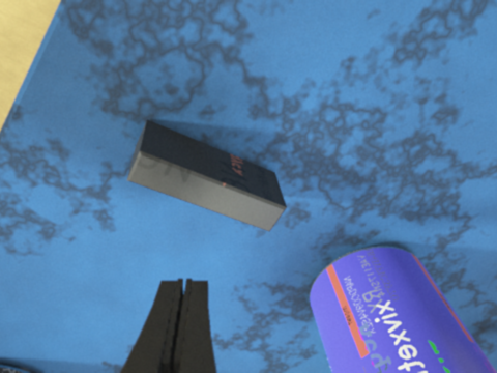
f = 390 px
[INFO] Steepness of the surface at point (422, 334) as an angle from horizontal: 90°
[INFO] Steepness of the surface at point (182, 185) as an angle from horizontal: 0°
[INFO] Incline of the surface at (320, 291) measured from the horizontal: 90°
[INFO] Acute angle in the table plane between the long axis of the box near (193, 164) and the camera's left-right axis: 29°
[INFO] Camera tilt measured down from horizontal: 56°
